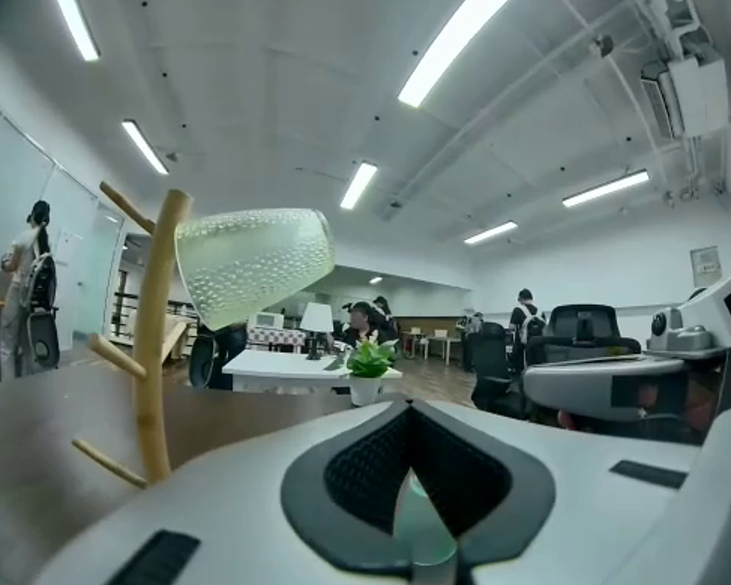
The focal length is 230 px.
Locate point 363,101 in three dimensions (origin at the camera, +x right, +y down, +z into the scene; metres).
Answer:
(-0.099, -2.360, 2.327)

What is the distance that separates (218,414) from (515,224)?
4205 mm

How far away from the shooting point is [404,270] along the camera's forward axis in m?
5.285

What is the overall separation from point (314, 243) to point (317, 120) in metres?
3.543

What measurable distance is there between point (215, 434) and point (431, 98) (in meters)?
3.223

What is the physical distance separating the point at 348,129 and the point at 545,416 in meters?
3.723

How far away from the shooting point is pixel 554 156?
2.205 meters

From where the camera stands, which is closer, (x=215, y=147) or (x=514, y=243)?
(x=215, y=147)

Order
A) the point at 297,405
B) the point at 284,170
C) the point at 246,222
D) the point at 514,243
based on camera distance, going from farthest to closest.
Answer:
the point at 514,243 > the point at 284,170 > the point at 297,405 > the point at 246,222

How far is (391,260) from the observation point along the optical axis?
5.182 metres

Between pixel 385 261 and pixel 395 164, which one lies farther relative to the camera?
pixel 385 261

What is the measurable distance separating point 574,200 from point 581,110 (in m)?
1.192

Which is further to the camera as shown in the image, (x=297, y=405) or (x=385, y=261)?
(x=385, y=261)

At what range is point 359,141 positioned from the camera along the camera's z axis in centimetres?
304.1

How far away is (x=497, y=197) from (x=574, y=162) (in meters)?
1.479

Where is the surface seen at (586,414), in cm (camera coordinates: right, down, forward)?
(11.2, 6.6, 7.6)

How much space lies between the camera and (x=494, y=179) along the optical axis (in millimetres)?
3087

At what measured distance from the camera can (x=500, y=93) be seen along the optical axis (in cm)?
163.0

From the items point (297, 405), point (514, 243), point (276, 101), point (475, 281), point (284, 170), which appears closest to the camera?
point (297, 405)

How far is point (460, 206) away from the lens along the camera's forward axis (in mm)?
4103

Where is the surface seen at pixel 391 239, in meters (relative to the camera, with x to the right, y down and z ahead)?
(0.577, -1.248, 5.175)

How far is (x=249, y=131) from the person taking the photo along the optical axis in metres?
2.929

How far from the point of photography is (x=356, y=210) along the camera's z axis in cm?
487.2
